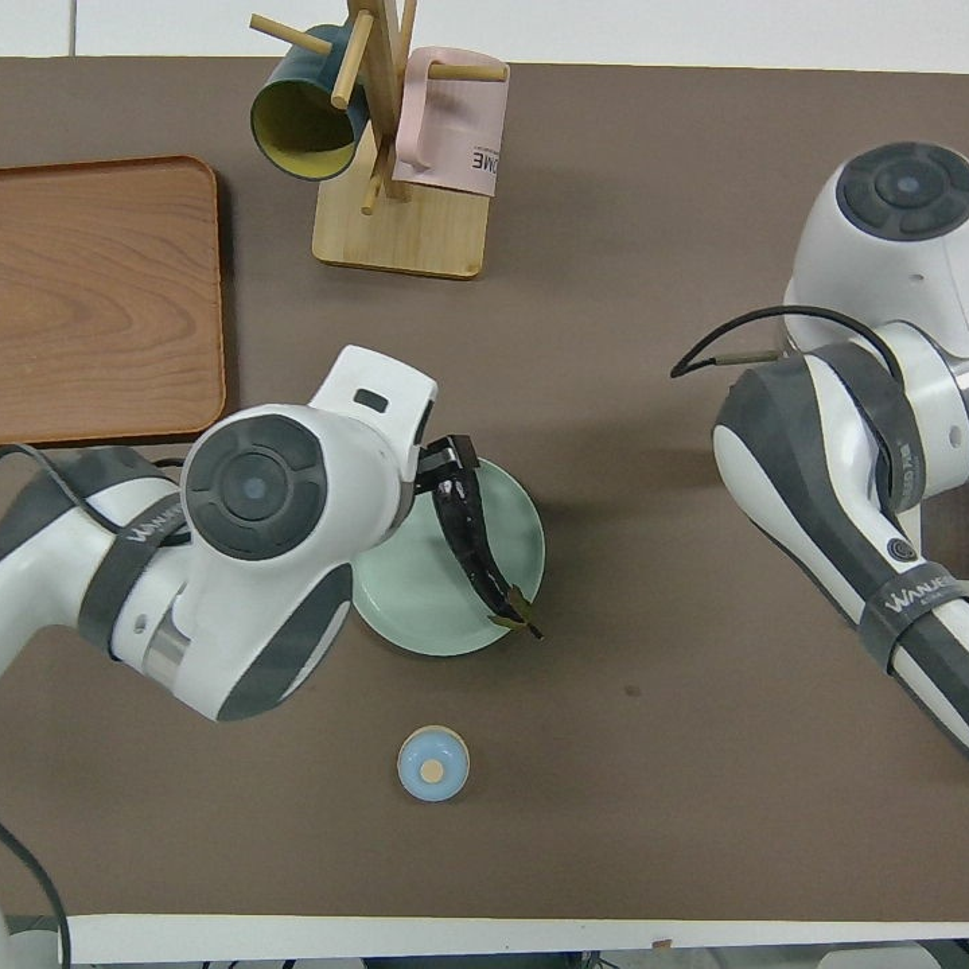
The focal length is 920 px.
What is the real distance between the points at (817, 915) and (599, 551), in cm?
37.5
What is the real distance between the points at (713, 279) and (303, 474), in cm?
56.7
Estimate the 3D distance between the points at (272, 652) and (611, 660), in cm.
43.9
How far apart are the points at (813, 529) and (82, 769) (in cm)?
67.4
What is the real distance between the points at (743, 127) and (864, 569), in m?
0.60
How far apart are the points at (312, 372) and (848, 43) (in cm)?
60.5
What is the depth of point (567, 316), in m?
0.87
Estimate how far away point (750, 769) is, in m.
0.84
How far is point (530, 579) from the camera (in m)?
0.83
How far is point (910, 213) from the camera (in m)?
0.46
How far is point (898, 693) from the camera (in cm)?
83.9
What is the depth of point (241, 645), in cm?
47.0
